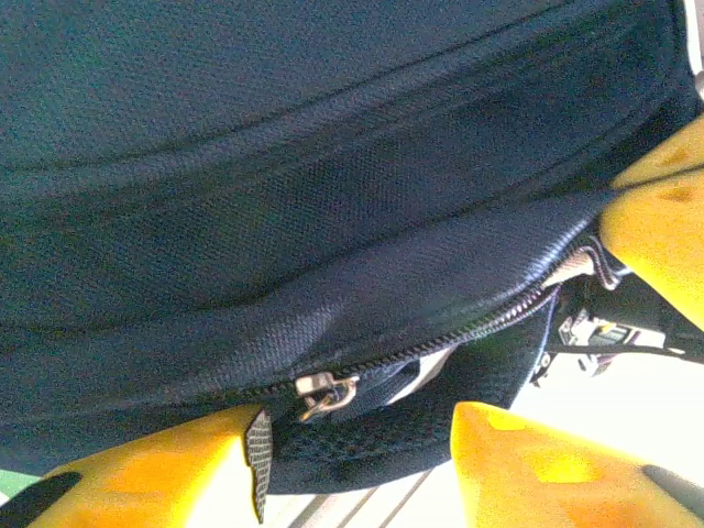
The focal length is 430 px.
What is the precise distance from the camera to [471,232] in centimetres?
8.7

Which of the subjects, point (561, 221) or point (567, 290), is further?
point (567, 290)

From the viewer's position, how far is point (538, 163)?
0.098m

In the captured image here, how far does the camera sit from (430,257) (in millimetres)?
85

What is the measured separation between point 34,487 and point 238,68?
7.0cm

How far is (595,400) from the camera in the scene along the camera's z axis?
1.318ft

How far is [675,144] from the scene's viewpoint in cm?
9.7

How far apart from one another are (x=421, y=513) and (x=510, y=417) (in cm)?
25.8

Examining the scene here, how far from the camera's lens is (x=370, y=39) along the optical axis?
0.243 feet

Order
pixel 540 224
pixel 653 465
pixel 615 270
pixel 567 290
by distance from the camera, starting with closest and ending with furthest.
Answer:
pixel 653 465 < pixel 540 224 < pixel 615 270 < pixel 567 290

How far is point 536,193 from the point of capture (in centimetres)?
9.9

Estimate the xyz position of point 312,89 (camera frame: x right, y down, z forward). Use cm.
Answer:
(-0.7, -2.9, 7.3)

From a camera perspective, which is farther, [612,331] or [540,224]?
[612,331]

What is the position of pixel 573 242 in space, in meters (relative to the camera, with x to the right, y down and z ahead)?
(0.047, -0.004, 0.091)

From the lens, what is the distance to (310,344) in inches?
3.07

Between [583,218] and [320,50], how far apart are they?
0.063 metres

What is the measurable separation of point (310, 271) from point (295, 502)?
201 millimetres
